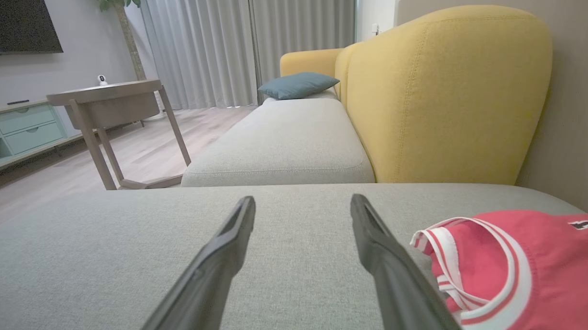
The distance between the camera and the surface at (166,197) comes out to 467 millimetres.
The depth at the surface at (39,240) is 358 millimetres.
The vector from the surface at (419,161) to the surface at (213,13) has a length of 3859 millimetres.
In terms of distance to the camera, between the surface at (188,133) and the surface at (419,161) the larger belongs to the surface at (188,133).
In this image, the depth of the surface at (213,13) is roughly 3442 millimetres.
